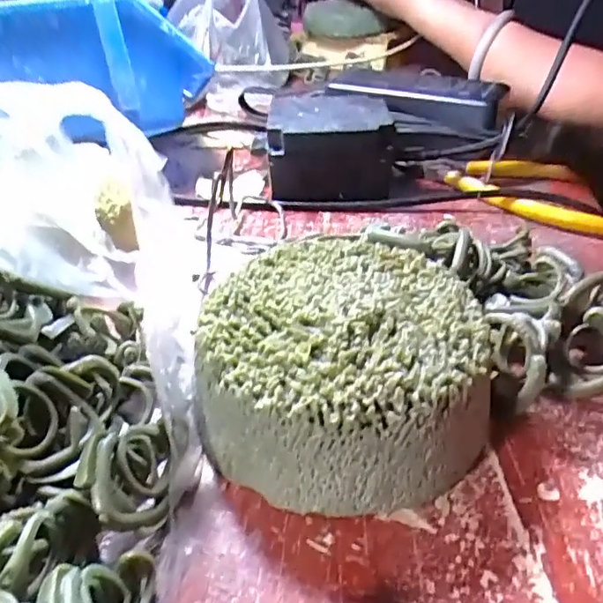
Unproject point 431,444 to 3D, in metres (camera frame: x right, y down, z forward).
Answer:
(0.040, 0.044, 0.166)

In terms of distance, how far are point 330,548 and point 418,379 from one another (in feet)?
0.19

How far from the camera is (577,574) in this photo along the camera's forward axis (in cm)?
15.7

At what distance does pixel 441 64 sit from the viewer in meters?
0.53

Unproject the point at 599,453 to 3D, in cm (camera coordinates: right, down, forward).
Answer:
(10.4, 5.3, 19.1)

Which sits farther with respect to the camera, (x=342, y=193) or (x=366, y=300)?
(x=342, y=193)

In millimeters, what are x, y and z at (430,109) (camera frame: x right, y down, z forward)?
(90, -134, 380)

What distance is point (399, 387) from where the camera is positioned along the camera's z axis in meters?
0.16

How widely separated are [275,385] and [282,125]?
0.694 ft

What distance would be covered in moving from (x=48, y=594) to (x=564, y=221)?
0.31m

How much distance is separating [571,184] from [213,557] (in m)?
0.34

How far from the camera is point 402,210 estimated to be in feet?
1.12

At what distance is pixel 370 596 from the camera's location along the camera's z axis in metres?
0.15

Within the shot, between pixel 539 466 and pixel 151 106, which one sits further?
pixel 151 106

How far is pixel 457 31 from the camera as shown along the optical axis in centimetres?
49.5

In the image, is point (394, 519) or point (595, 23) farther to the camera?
point (595, 23)

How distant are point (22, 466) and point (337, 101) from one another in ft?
1.00

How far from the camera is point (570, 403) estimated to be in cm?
20.9

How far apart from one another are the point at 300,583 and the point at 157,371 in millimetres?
79

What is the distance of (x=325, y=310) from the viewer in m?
0.19

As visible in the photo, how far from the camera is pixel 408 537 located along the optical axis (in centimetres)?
16.8

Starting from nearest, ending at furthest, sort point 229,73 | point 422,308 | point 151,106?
point 422,308 < point 151,106 < point 229,73

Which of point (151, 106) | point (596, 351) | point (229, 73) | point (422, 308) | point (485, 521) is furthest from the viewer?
point (229, 73)
